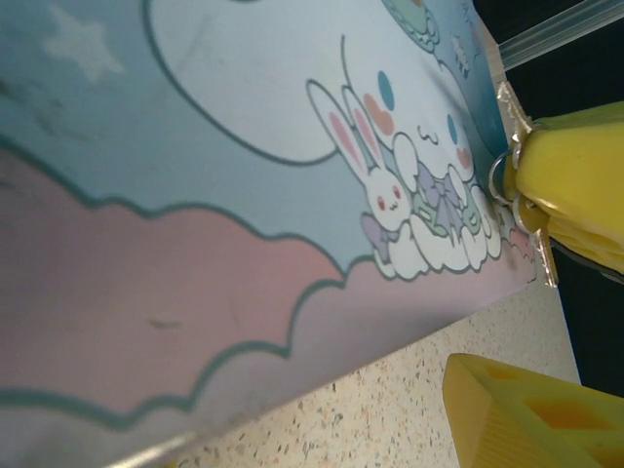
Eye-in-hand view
Question: Please estimate the fingertips' distance from the key at (531,218).
Answer: 0.071 m.

